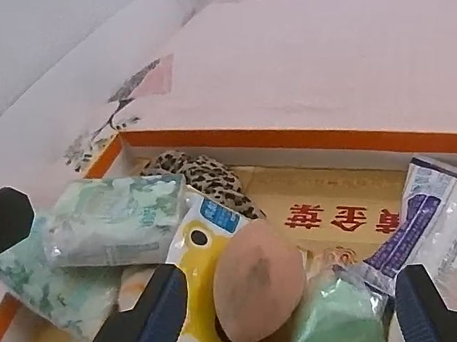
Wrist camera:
1. If a waterline drawn on the image rose steadily from its bottom edge, which of the peach sponge at (x=258, y=284) or the green sponge at (x=342, y=337) would it reach last?
The peach sponge.
2. If this photo were mirrored by mistake, on which side of the peach sponge at (x=258, y=284) would the green sponge at (x=342, y=337) appear, left or right?
Left.
3. Is pulling the peach sponge at (x=258, y=284) to the right in the photo a way to move it away from the green sponge at (x=342, y=337)?
No.
4. If the orange-rimmed shallow box at (x=324, y=139) were shoved to the right across the picture, would it head toward the edge or the middle?
The edge.
5. Which direction, right or left, would you tug the orange-rimmed shallow box at (x=324, y=139) to get it farther from the middle of the image?
Right.
